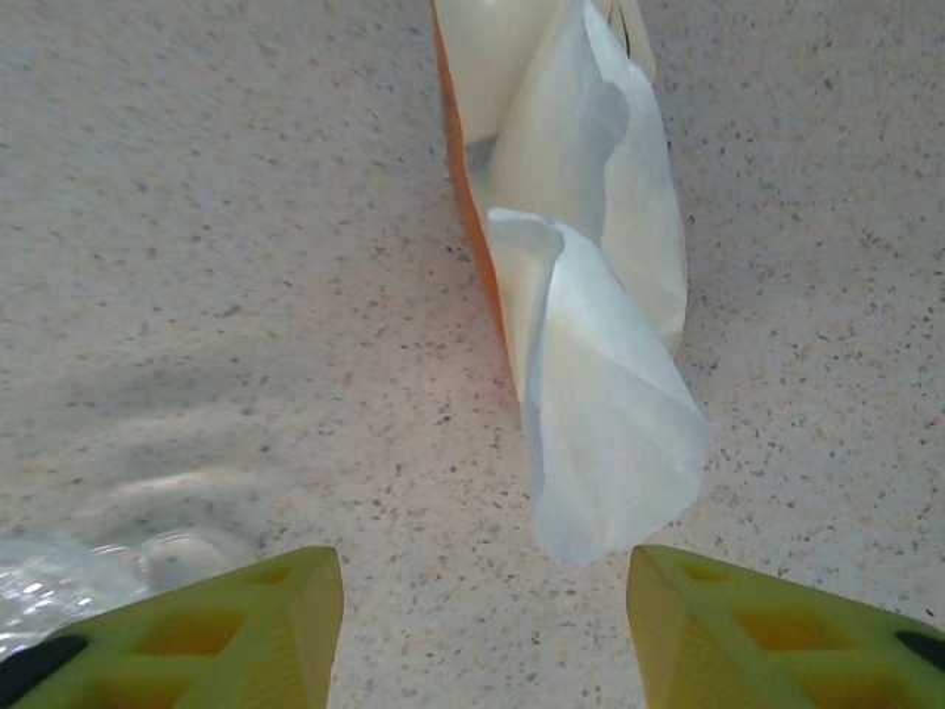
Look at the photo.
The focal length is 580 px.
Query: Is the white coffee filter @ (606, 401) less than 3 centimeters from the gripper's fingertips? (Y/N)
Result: N
